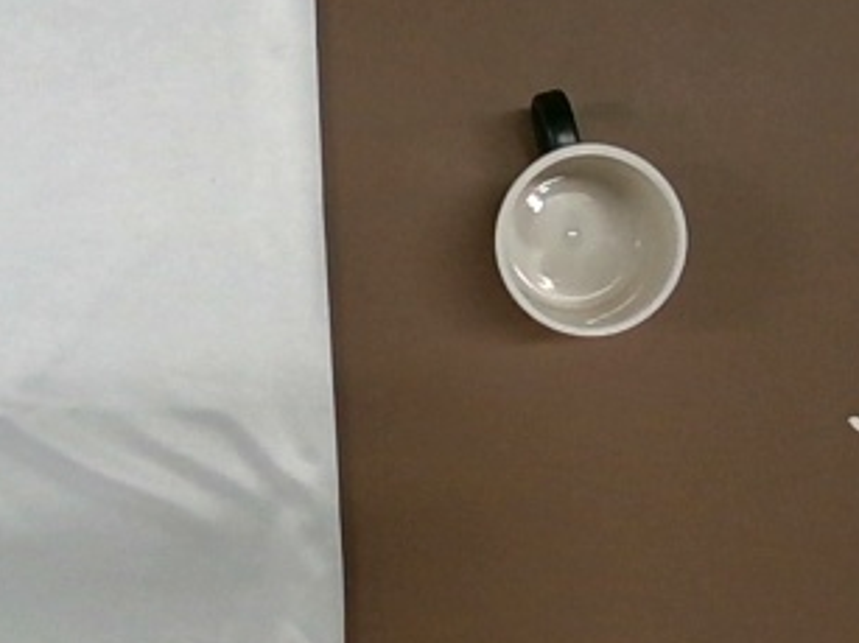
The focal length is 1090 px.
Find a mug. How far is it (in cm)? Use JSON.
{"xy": [594, 236], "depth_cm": 61.3}
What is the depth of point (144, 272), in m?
0.629
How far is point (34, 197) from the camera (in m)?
0.627
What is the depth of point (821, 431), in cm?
62.6
